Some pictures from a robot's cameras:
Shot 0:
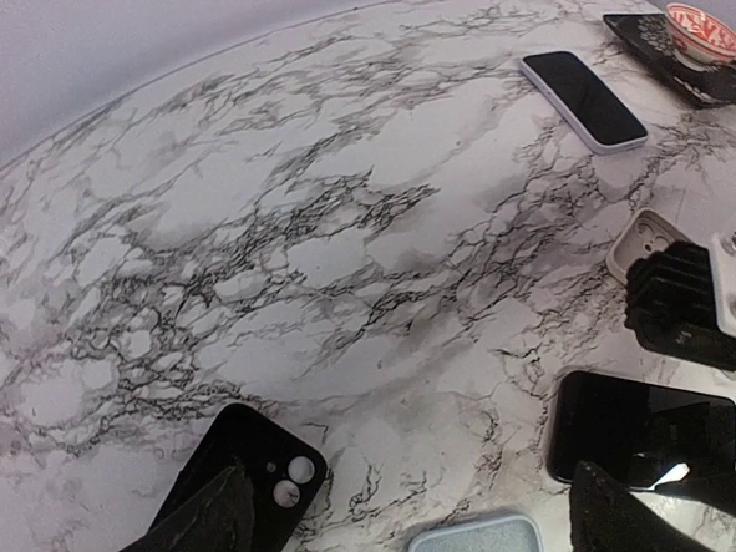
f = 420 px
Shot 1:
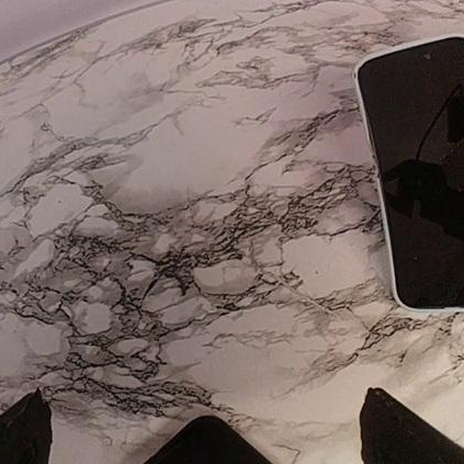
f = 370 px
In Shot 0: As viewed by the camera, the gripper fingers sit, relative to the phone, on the left.
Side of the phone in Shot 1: right.
